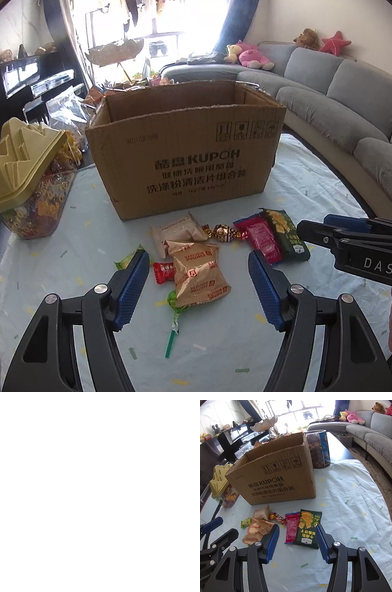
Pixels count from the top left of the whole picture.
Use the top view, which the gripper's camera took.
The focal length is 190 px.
Subtracting the depth of the surface at (123, 149) from that of the surface at (161, 217) gives 86 mm.
As for the surface at (285, 154) and the surface at (159, 345), the farther away is the surface at (285, 154).
Of the surface at (318, 173) and the shiny tan biscuit packet near (197, 274), the one sitting further away is the surface at (318, 173).
Between the shiny tan biscuit packet near (197, 274) and the surface at (318, 173), the distance is 334 mm.
Measured from the camera, the farther of the surface at (332, 87) and the surface at (309, 79) is the surface at (309, 79).
